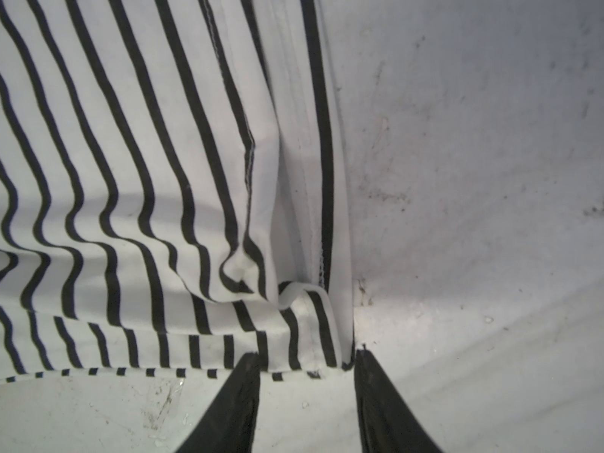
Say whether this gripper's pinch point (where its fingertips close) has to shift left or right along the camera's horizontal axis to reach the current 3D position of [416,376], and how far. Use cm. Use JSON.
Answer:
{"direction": "right", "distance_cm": 5.4}

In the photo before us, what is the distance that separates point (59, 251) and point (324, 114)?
0.150m

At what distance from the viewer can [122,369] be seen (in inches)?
5.95

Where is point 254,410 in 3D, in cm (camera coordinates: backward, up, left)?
(-9.1, -6.1, 1.7)

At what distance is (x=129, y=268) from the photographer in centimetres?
13.2

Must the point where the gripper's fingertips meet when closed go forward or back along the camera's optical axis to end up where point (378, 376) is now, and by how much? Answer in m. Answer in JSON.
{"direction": "back", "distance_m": 0.017}

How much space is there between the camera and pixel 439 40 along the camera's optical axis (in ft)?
0.313

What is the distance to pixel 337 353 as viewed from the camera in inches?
4.82

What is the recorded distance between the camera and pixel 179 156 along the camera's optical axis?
0.114m

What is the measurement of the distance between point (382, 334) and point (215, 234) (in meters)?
0.090

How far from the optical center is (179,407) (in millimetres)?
150

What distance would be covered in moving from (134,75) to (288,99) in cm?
6.8

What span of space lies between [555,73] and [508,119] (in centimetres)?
2.0

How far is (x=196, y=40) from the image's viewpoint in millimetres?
103

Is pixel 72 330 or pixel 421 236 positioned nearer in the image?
pixel 421 236

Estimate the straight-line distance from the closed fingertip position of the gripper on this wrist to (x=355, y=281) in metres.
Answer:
0.041

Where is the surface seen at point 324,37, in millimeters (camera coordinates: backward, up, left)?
(-101, 71, -9)

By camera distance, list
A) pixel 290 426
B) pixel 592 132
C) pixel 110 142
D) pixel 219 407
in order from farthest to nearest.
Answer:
pixel 290 426, pixel 110 142, pixel 592 132, pixel 219 407

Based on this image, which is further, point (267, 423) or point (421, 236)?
point (267, 423)

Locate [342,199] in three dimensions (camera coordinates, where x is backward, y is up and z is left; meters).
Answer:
(-0.111, 0.011, -0.018)

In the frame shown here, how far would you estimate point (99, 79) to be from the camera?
11.2 cm

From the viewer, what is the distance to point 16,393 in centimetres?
16.8

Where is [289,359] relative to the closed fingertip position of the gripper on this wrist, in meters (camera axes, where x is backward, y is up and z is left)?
(-0.031, -0.012, 0.008)

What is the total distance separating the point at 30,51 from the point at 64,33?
2.1 cm

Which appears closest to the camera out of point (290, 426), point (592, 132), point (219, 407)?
point (219, 407)

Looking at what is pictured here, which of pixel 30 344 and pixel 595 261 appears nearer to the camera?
pixel 595 261

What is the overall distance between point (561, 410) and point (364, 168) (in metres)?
0.136
